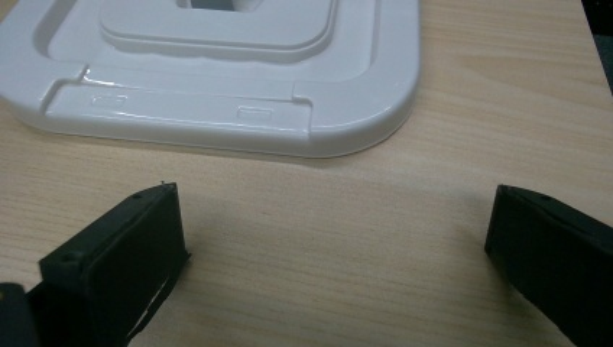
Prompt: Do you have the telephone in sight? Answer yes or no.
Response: No.

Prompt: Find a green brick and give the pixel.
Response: I can't answer that: there isn't a green brick in the photo.

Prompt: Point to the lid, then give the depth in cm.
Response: 232,87, 11 centimeters

